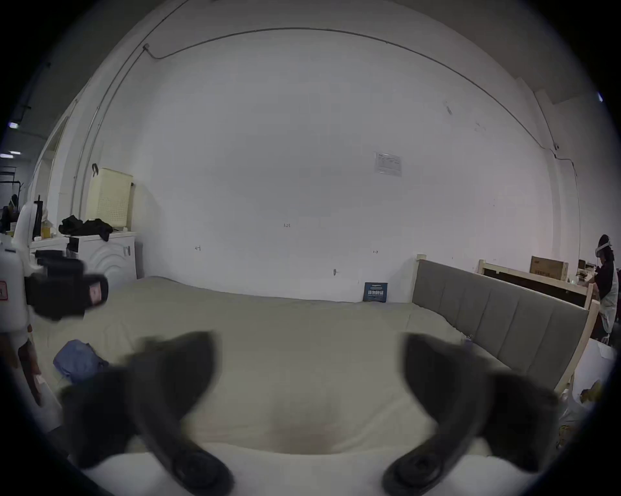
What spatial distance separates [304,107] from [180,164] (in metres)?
1.048

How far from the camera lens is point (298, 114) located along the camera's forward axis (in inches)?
43.63

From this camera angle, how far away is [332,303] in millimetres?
1096

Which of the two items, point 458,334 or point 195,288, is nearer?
point 458,334

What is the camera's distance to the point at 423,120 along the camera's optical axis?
112.3 cm

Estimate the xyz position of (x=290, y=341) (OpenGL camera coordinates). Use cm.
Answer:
(-7.6, -36.1, -64.9)

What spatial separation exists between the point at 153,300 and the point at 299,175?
1.175 m

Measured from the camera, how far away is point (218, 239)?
45.81 inches

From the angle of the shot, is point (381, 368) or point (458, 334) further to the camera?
point (458, 334)

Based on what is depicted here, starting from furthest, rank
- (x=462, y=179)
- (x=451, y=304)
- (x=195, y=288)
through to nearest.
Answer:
(x=462, y=179) > (x=195, y=288) > (x=451, y=304)

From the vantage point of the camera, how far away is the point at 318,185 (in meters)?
1.159

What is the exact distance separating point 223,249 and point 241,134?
841 mm

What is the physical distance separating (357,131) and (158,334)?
1623mm

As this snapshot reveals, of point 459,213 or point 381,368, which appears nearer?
point 381,368

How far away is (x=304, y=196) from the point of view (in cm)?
116.2

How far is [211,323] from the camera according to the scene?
0.687 meters

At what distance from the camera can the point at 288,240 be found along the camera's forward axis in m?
1.179

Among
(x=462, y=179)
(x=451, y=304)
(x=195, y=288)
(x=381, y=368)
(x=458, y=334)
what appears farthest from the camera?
(x=462, y=179)

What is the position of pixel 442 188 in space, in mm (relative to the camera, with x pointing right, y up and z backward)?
(1064, 479, -1178)

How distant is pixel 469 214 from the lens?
119.7cm

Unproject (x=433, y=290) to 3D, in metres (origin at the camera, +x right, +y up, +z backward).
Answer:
(0.730, -0.250, -0.915)

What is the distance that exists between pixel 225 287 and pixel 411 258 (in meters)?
1.350

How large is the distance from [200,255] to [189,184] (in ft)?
1.777
